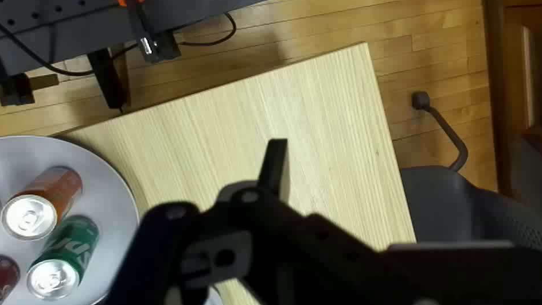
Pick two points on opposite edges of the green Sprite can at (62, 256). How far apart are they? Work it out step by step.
Physical size ≈ 5.3 cm
Edge pixels: (46, 246), (84, 271)
Size in pixels = √((84 - 46)² + (271 - 246)²) = 45 px
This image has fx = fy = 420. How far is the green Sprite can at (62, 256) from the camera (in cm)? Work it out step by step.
Distance = focal length · physical size / size in pixels = 420 · 5.3 / 45 = 49.5 cm
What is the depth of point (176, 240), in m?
0.095
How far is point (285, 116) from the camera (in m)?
0.626
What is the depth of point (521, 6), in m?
1.264
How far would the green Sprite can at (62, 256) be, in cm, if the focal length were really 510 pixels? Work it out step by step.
Distance = focal length · physical size / size in pixels = 510 · 5.3 / 45 = 60.1 cm
